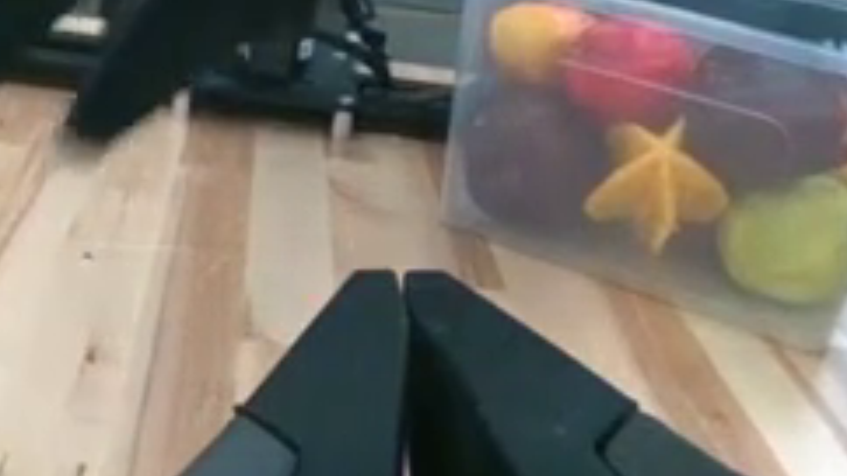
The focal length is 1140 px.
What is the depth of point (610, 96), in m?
0.573
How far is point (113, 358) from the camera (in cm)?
45.7
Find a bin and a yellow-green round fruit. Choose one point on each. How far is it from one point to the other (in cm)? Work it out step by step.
Bin: pixel (694, 99), depth: about 55.1 cm
Yellow-green round fruit: pixel (796, 232), depth: about 54.8 cm
Gap across the image: about 8.1 cm
Depth gap = 55.1 - 54.8 = 0.3 cm
Distance = sqrt(gap across the image^2 + depth gap^2) = sqrt(8.1^2 + 0.3^2) = 8.1 cm
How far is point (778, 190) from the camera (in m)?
0.546
